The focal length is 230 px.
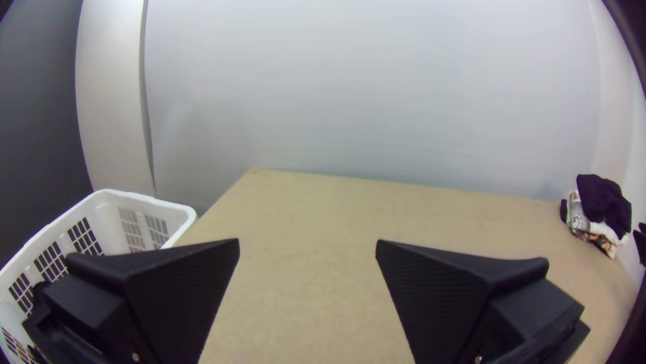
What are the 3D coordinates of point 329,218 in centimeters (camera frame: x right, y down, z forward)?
(4.1, 5.8, 41.5)

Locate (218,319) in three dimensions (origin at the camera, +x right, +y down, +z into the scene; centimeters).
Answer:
(-9.8, 14.8, 21.4)

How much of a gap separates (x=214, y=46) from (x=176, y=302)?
62.9 cm

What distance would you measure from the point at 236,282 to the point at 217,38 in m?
0.570

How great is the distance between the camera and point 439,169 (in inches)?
22.15

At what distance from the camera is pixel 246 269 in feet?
0.955

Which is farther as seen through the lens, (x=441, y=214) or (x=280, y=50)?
(x=280, y=50)

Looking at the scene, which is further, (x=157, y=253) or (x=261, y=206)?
(x=261, y=206)

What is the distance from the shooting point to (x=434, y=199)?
48.6 cm

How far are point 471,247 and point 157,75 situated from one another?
901 millimetres

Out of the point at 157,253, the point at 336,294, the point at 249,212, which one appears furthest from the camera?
the point at 249,212

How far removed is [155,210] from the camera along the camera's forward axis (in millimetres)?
440

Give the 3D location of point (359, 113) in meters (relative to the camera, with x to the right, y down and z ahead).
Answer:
(0.129, -0.177, 0.535)

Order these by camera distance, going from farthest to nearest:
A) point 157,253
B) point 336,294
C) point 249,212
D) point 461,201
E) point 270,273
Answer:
point 461,201
point 249,212
point 270,273
point 336,294
point 157,253

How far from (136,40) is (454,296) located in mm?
918

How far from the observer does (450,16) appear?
38.9cm

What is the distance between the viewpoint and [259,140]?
588 millimetres

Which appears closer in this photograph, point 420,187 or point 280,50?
point 280,50

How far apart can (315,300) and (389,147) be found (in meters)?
0.435

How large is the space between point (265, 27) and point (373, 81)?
11.63 inches

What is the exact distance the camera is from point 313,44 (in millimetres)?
477

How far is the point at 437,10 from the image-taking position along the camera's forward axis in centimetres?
38.9

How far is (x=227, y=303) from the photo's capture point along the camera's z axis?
0.237 metres
